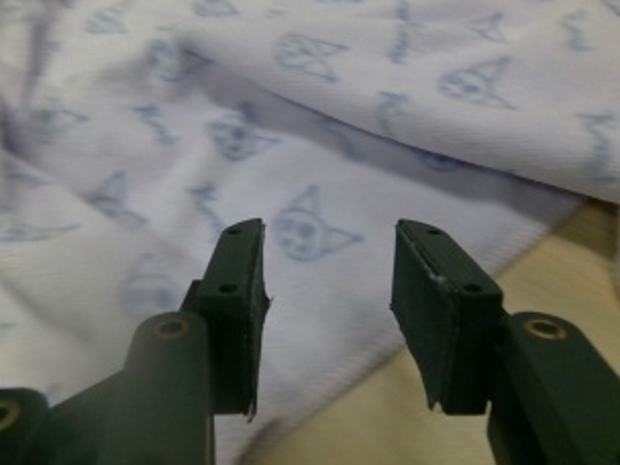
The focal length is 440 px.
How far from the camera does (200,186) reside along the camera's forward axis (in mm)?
175

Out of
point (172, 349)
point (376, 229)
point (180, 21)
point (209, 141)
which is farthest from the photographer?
point (180, 21)

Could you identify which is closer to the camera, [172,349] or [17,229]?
[172,349]

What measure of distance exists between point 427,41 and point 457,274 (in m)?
0.153

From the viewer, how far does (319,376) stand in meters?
0.134

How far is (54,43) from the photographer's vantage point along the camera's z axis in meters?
0.235

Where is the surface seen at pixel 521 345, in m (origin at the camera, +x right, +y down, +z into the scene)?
(0.030, 0.016, 0.064)

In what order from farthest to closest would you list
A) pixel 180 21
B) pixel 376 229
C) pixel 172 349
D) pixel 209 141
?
1. pixel 180 21
2. pixel 209 141
3. pixel 376 229
4. pixel 172 349

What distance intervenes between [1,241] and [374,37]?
0.178 meters

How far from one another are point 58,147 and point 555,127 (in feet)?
0.673

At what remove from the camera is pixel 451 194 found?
16.1cm

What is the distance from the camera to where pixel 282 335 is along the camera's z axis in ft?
0.462

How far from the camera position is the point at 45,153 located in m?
0.194

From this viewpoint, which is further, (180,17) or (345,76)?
(180,17)

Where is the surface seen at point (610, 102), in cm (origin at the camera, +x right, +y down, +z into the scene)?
(11.2, -4.8, 16.9)

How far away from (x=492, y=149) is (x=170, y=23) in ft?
0.569

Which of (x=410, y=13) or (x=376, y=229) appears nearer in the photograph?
(x=376, y=229)

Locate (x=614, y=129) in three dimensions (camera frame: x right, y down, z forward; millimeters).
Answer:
(109, -37, 163)

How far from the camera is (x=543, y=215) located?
0.506 feet

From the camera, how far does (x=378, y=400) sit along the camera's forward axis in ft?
0.436

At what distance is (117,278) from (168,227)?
2.6 cm

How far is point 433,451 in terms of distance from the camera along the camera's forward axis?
0.125 meters

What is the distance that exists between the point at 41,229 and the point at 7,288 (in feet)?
0.082
